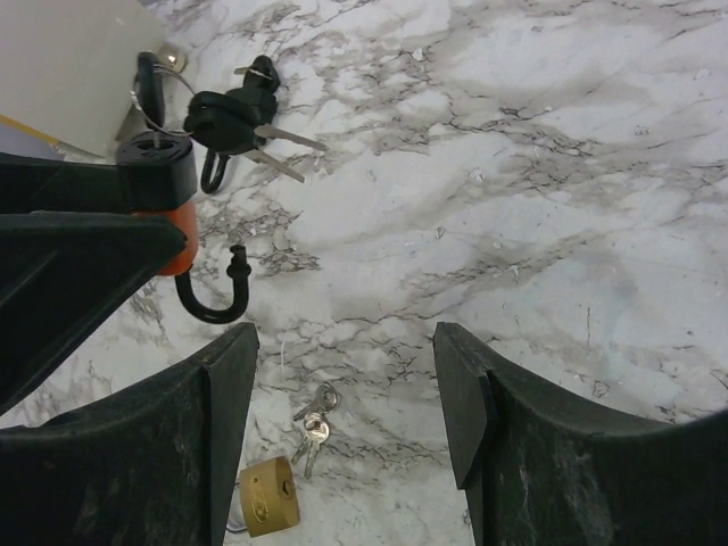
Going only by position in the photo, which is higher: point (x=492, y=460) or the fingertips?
The fingertips.

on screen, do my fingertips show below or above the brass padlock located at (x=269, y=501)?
Above.

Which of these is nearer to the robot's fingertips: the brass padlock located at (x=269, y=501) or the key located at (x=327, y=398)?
The key.

